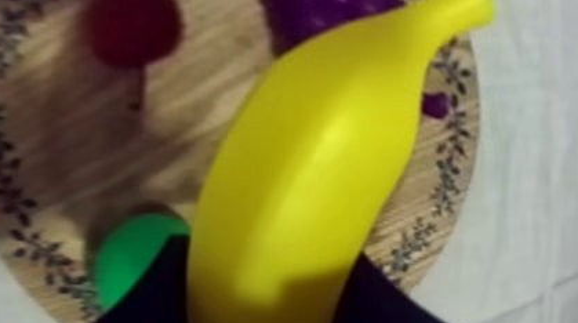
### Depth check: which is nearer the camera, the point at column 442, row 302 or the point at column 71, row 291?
the point at column 71, row 291

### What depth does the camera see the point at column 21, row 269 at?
28.3 cm

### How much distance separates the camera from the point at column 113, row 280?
25.7 cm

